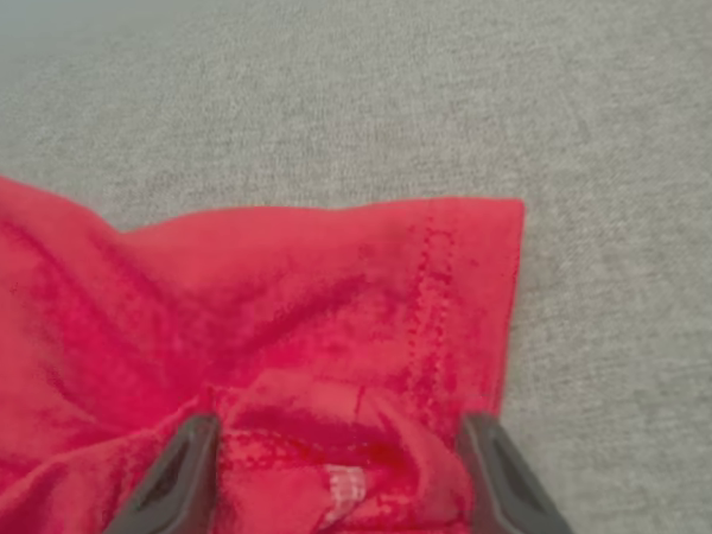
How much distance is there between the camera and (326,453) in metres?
0.092

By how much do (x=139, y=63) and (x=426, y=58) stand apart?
108 mm

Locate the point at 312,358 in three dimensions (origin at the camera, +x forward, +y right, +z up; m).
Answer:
(0.103, -0.008, -0.016)

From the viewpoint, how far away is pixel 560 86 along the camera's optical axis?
0.159 metres

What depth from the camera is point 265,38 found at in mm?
218

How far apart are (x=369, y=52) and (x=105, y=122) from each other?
0.280 feet

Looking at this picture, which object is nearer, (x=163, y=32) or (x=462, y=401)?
(x=462, y=401)

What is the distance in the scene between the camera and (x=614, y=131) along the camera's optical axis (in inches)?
5.58

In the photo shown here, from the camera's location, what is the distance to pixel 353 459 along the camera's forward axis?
0.090 m

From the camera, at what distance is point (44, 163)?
17.9cm

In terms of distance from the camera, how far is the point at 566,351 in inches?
3.97

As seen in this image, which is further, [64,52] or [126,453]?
[64,52]

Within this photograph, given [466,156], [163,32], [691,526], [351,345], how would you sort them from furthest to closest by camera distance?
[163,32], [466,156], [351,345], [691,526]

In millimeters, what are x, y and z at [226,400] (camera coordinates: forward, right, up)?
(101, -24, -24)

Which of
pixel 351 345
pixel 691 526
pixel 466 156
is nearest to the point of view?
pixel 691 526

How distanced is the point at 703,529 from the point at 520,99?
0.112m

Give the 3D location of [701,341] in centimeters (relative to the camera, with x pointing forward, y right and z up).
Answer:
(9.8, 5.7, -1.2)

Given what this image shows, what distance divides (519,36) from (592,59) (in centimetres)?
2.7

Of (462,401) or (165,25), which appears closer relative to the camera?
(462,401)

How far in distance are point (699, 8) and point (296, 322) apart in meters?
0.151

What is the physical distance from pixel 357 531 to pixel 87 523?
0.042 m

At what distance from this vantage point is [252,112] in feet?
0.584

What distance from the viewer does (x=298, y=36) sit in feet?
0.703
